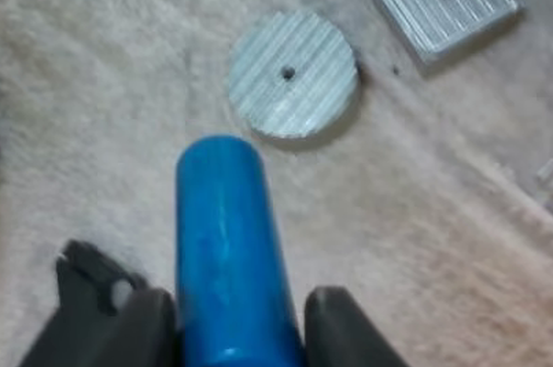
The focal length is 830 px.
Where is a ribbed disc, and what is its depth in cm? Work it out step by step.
Position in the image: (292, 77)
Edge pixels: (238, 111), (344, 41)
Apparent span = sqrt((344 - 238)**2 + (111 - 41)**2) = 127 px
Physical span ~ 4.8 cm
Depth = focal length * physical span / apparent span = 830 * 4.8 / 127 = 31.4 cm
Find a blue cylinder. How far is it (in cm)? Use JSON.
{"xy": [238, 326], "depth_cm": 10.3}
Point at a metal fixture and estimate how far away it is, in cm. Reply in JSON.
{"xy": [442, 0], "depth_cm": 30.3}
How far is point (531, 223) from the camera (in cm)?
30.3
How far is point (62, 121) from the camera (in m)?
0.37
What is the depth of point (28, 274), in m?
0.35
